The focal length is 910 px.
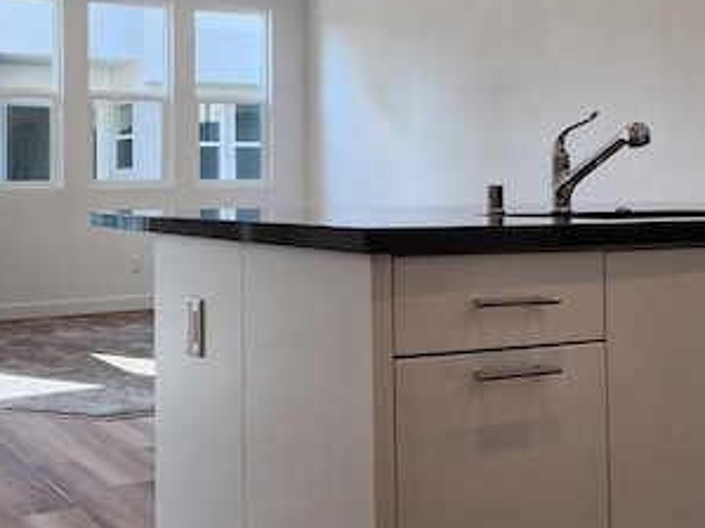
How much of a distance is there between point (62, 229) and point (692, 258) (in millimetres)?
5511

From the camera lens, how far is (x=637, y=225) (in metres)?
1.70

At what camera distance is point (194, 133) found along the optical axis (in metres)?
7.22

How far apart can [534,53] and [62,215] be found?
11.4 feet

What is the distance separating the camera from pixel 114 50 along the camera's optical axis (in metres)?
6.83

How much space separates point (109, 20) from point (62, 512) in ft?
16.1

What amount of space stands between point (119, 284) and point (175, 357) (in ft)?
17.0

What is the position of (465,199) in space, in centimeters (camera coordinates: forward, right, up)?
(640, 74, 45)

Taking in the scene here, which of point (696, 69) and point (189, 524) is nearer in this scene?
point (189, 524)

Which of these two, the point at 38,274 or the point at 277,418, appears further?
the point at 38,274

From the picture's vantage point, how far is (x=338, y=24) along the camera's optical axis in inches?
291

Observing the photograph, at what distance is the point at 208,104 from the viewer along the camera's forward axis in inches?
290

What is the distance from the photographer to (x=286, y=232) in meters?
1.53

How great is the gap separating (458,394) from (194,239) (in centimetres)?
65

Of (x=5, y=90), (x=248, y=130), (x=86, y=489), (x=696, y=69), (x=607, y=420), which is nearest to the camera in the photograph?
(x=607, y=420)

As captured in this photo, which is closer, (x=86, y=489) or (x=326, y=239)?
(x=326, y=239)

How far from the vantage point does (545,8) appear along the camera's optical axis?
18.5 feet

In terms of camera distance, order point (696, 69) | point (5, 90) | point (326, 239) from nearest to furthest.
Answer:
1. point (326, 239)
2. point (696, 69)
3. point (5, 90)

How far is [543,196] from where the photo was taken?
5.70m

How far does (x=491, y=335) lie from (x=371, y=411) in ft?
0.81

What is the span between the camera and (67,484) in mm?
3039

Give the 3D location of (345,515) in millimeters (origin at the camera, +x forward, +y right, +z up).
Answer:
(1490, -18, -385)

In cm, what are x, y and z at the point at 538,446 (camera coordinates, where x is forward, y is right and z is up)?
(162, 30, -29)
